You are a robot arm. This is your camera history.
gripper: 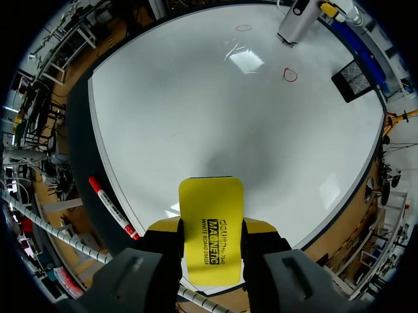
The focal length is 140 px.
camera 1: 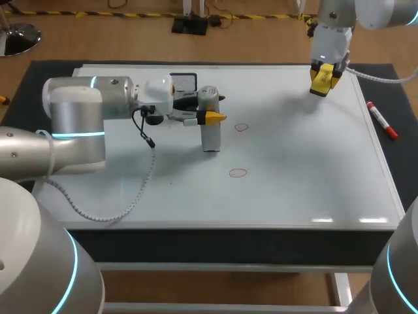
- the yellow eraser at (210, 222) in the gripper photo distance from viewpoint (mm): 90
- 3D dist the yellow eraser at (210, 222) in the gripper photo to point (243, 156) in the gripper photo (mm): 112
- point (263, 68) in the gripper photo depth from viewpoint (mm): 189
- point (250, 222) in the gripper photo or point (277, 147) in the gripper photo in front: point (250, 222) in the gripper photo
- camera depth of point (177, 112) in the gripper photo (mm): 187
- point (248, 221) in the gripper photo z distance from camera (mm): 91
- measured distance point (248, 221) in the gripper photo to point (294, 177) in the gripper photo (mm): 129
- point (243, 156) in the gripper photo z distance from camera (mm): 181
